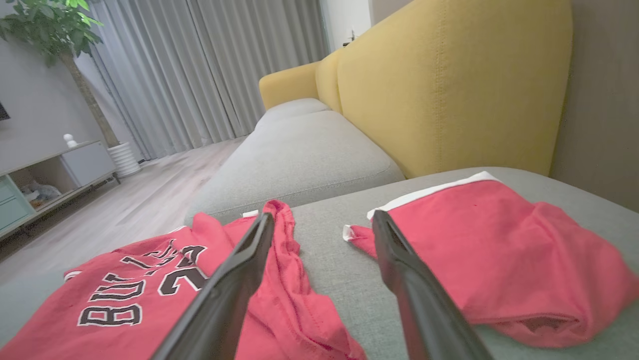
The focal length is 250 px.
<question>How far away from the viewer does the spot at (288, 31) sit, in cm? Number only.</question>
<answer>307</answer>
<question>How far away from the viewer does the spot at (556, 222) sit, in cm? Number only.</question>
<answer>20</answer>
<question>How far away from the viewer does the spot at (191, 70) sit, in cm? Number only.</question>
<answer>312</answer>
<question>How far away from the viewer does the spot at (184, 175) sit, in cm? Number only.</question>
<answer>229</answer>
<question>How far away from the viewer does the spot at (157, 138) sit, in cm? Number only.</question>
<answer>340</answer>
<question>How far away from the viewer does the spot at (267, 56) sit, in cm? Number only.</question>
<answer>316</answer>
